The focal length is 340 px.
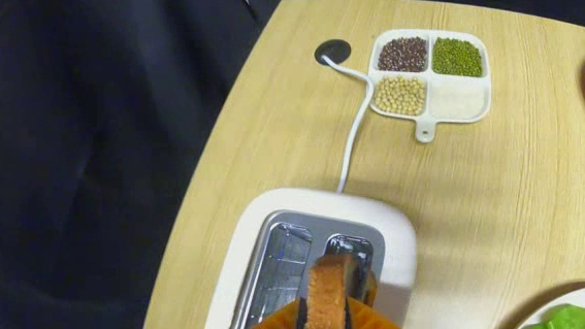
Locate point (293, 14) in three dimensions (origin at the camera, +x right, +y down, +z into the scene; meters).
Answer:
(-0.004, -0.314, 0.566)

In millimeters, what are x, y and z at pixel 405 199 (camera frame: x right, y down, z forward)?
(125, 45, 359)

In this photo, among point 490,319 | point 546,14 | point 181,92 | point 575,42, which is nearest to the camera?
point 490,319

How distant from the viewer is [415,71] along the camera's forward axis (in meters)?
0.405

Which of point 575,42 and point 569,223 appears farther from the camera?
point 575,42

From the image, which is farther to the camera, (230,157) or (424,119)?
(230,157)

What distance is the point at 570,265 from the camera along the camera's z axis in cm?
25.6

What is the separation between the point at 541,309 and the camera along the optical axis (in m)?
0.236

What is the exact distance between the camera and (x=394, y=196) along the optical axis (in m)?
0.365

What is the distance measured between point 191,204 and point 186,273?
11.0 cm

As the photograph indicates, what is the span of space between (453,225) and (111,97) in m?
0.673

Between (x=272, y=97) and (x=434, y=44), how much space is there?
249 mm

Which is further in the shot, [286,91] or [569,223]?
[286,91]

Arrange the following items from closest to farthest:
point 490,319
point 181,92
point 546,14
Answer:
point 490,319 → point 546,14 → point 181,92

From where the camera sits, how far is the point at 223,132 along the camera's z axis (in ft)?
1.615

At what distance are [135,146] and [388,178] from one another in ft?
1.834

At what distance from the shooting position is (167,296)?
0.415m

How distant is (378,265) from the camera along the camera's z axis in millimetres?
182

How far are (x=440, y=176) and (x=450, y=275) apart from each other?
12.7cm

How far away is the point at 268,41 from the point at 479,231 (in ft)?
1.538

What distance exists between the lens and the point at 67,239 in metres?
0.569

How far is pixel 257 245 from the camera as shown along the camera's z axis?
0.223m

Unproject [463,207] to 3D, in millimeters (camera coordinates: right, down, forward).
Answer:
(185, 54, 331)
